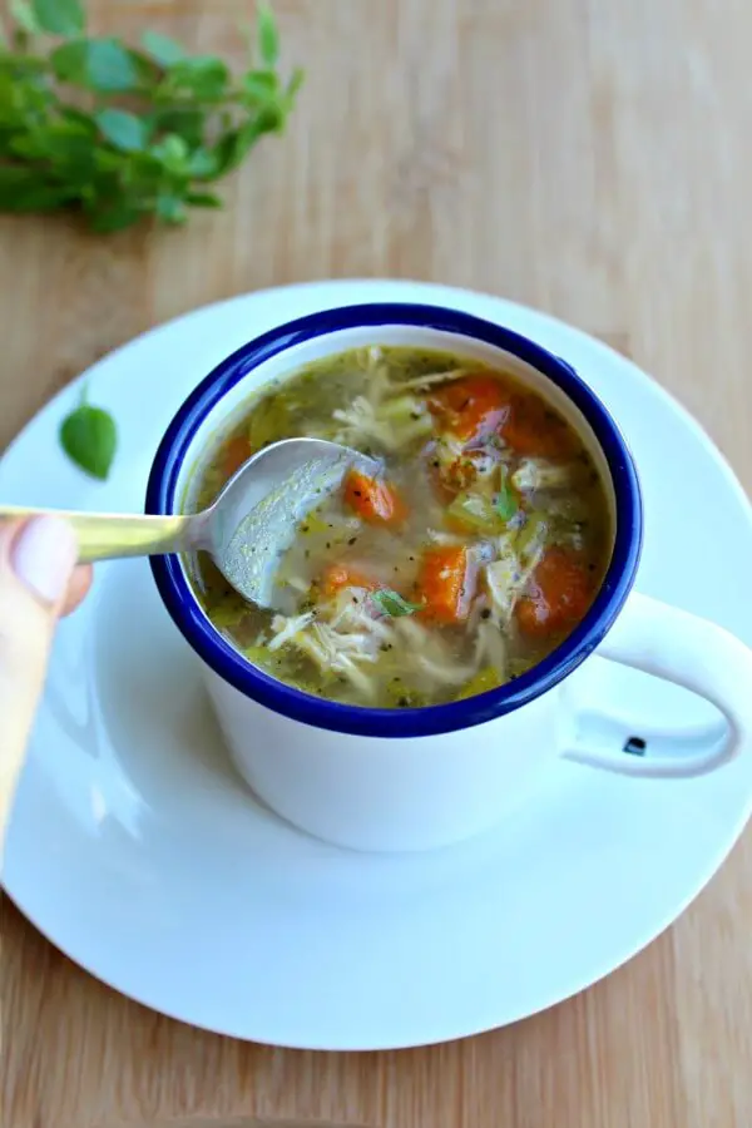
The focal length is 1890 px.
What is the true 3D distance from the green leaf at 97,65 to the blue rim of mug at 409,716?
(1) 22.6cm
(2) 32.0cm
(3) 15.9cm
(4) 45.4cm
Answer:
1
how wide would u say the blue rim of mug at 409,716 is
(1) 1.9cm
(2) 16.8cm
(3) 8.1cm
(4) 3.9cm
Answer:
3
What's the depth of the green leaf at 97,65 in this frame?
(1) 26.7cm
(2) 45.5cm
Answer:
2
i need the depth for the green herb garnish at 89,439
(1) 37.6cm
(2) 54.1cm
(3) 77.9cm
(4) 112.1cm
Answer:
1
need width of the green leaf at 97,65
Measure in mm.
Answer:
12mm
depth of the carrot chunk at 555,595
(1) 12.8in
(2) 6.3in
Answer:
1
